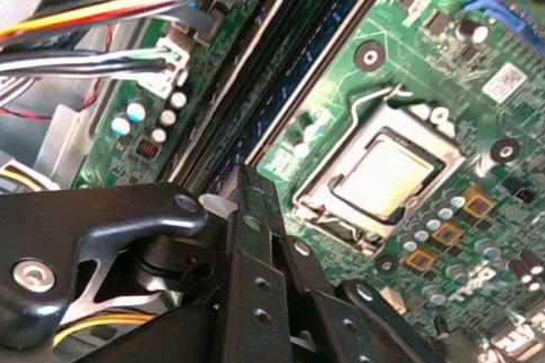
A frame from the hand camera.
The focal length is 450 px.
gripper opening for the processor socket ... 6.6 cm
